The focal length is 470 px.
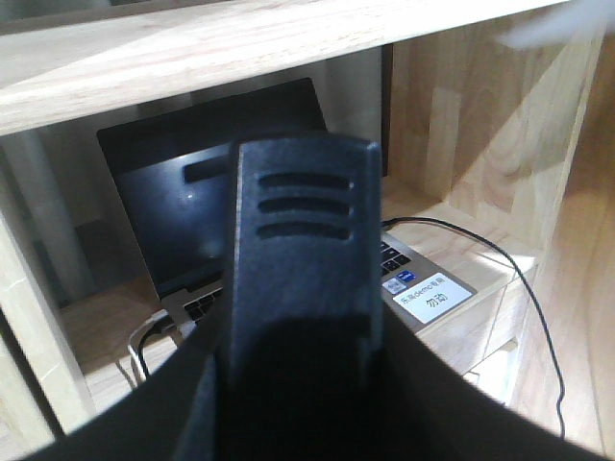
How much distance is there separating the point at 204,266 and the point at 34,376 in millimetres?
310

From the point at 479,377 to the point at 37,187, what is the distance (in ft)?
2.15

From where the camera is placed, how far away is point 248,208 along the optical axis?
0.288 feet

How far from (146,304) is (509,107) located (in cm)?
51.8

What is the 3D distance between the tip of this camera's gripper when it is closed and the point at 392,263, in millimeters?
512

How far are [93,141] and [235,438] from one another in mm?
587

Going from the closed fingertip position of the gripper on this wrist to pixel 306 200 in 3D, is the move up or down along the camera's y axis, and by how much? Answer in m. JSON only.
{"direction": "up", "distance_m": 0.032}

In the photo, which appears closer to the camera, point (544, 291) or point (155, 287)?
point (155, 287)

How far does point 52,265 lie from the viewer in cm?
63.4

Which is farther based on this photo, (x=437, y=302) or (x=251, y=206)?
(x=437, y=302)

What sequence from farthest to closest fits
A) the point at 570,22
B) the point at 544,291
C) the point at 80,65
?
the point at 544,291
the point at 570,22
the point at 80,65

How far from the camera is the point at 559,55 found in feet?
1.74

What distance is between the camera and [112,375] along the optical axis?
49.8 centimetres

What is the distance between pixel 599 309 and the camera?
0.71 m

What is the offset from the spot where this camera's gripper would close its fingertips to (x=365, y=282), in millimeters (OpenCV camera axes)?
(13, -16, -30)

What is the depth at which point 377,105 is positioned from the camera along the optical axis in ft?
2.70

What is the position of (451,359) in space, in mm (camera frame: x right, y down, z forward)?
(194, 190, 602)

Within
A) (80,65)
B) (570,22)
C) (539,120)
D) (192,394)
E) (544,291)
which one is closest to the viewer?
(192,394)

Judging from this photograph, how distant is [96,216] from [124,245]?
0.179 ft

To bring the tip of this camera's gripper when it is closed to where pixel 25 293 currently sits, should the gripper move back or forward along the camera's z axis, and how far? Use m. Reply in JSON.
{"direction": "forward", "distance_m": 0.140}

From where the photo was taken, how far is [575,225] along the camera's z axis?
0.68 metres

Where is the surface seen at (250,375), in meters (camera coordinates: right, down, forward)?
(-0.008, 0.028, 0.080)

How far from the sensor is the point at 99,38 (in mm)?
333

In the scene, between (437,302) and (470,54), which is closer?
(437,302)

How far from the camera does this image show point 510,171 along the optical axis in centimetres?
63.6

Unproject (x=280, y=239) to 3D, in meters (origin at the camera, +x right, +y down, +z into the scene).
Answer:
(-0.003, 0.006, 0.088)

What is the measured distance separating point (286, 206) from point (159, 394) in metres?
0.04
